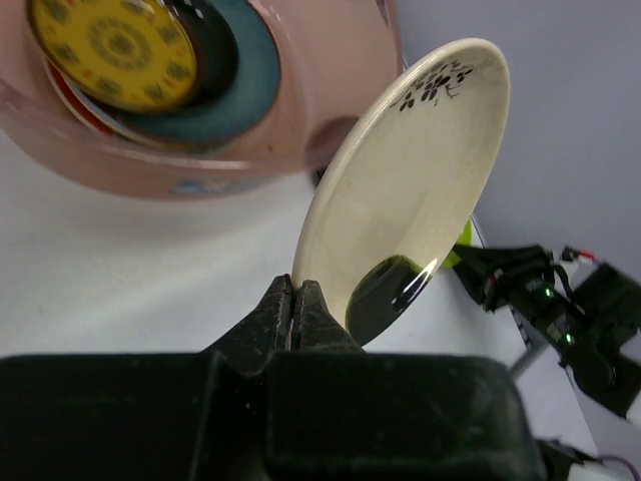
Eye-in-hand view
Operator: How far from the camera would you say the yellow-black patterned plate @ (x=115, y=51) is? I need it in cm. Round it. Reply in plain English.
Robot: Along the camera's viewing axis, the yellow-black patterned plate @ (x=115, y=51) is 36 centimeters out.
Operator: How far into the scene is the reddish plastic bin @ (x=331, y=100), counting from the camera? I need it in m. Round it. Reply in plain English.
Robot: Looking through the camera, the reddish plastic bin @ (x=331, y=100) is about 0.57 meters away.
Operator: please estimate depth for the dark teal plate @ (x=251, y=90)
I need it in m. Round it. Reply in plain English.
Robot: The camera sees the dark teal plate @ (x=251, y=90) at a depth of 0.42 meters.
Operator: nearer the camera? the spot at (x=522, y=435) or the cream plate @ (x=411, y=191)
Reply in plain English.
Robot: Between the spot at (x=522, y=435) and the cream plate @ (x=411, y=191), the one closer to the camera is the spot at (x=522, y=435).
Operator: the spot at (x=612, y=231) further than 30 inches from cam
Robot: no
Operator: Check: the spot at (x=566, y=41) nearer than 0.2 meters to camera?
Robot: no
